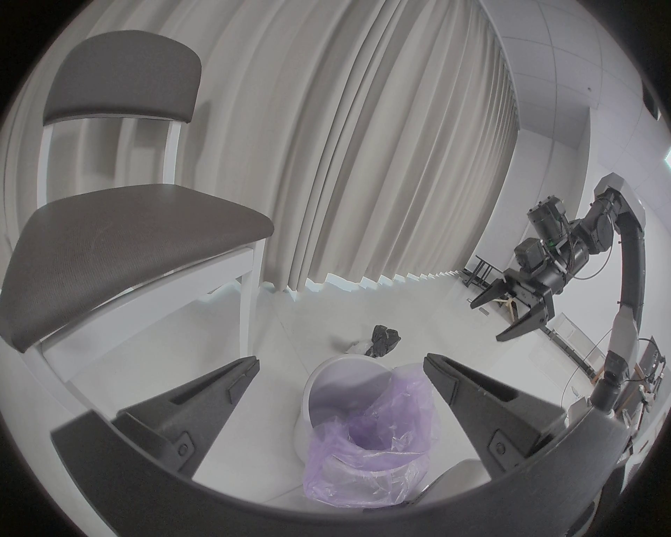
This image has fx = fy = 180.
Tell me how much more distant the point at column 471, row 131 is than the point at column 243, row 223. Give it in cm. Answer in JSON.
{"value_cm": 80.9}
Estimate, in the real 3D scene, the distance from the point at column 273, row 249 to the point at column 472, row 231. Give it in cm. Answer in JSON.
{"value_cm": 255.0}
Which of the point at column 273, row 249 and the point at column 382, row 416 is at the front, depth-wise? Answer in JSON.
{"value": "point at column 382, row 416"}
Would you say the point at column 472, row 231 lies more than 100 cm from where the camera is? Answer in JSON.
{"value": true}
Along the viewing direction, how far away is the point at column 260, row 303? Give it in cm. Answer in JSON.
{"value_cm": 74.1}
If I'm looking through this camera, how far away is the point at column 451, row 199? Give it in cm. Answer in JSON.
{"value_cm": 133.6}
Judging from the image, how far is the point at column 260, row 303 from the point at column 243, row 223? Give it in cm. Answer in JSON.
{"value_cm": 58.5}
